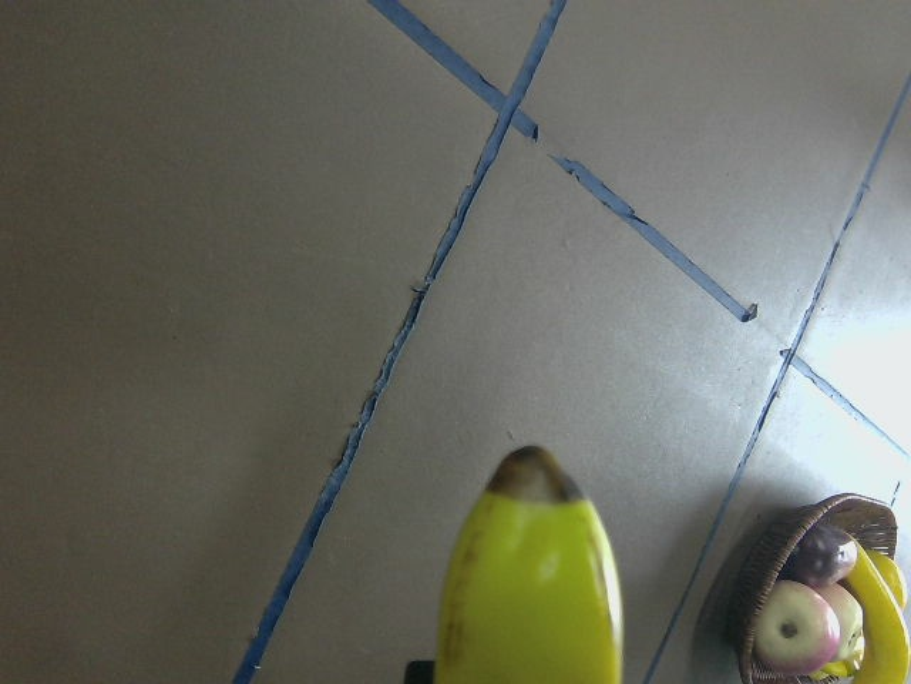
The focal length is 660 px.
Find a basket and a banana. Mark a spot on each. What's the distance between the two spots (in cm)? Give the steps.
Basket: at (861, 516), depth ≈ 71.5 cm
Banana: at (530, 612), depth ≈ 13.2 cm
Offset across the image ≈ 44.5 cm
Depth offset = 71.5 − 13.2 = 58.3 cm
Total distance = √(offset across the image² + depth offset²) = √(44.5² + 58.3²) = 73.3 cm
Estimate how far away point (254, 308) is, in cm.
30.7
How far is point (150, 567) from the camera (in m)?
0.306
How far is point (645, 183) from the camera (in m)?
0.441
